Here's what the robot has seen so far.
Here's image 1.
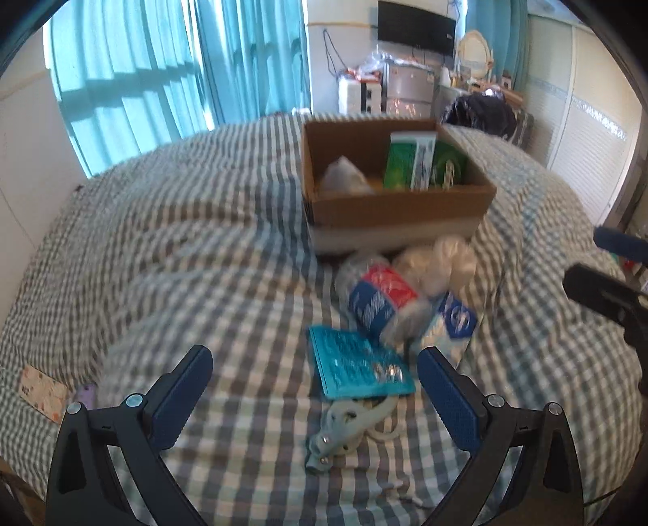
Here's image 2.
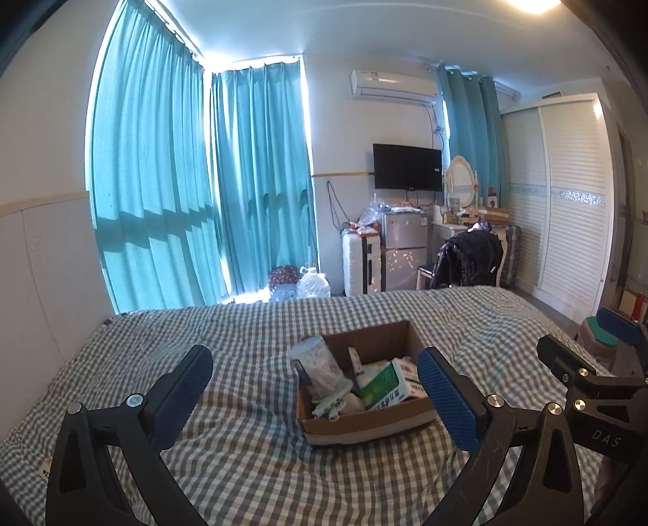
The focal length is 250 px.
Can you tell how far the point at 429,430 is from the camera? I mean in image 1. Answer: Approx. 164 mm.
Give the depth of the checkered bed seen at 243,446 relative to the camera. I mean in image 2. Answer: Approx. 302 mm.
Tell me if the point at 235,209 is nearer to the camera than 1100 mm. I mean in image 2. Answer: No.
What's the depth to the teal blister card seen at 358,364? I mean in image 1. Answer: Approx. 192 mm.
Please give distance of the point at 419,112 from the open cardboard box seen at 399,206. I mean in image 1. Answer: Approx. 1937 mm.
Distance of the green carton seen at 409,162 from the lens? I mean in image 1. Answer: Approx. 257 mm.
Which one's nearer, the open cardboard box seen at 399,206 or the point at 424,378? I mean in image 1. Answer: The point at 424,378.
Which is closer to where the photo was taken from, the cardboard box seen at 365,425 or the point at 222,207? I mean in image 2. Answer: The cardboard box seen at 365,425.
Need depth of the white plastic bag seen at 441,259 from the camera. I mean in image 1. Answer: Approx. 217 mm.
